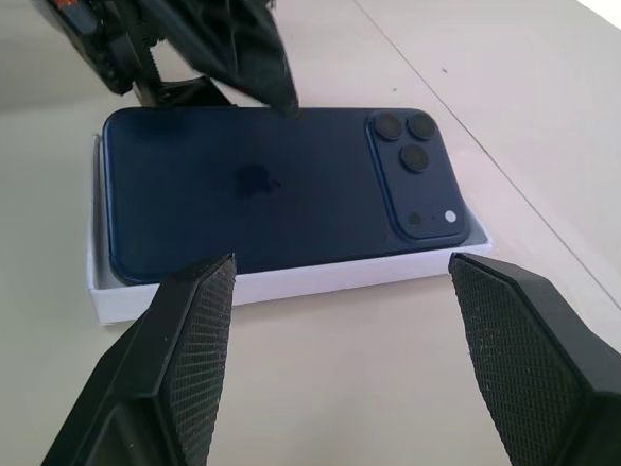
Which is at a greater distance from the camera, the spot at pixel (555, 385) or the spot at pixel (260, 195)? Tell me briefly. The spot at pixel (260, 195) sits farther back.
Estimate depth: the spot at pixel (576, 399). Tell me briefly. About 5.8 cm.
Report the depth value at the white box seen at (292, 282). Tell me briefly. Approximately 16.8 cm.
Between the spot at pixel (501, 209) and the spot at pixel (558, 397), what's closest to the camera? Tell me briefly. The spot at pixel (558, 397) is nearer the lens.
